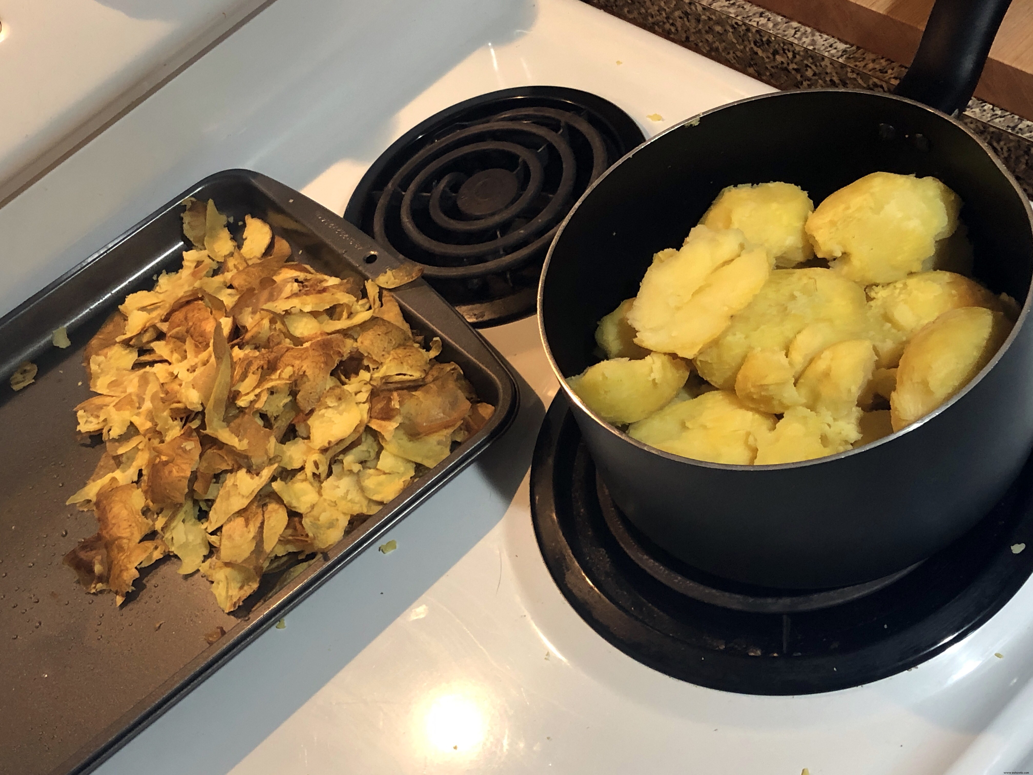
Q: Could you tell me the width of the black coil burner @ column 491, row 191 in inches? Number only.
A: 5.9
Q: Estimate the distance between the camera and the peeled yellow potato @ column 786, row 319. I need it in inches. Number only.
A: 19.4
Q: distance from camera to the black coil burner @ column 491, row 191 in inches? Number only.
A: 26.3
